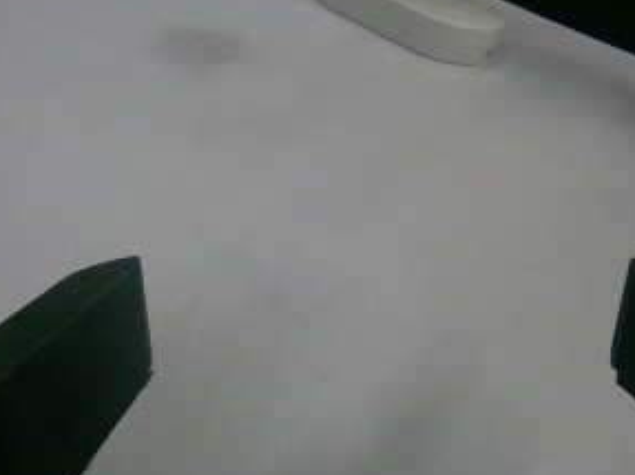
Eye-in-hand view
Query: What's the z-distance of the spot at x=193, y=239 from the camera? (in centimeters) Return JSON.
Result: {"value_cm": 19.9}
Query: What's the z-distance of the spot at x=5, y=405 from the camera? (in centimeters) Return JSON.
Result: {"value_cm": 5.7}
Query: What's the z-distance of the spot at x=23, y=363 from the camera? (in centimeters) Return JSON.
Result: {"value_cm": 6.0}
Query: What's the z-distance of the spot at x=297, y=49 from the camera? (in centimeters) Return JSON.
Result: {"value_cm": 34.3}
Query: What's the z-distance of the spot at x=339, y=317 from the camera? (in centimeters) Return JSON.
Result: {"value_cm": 18.5}
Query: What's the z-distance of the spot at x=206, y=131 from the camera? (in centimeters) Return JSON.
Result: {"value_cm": 25.4}
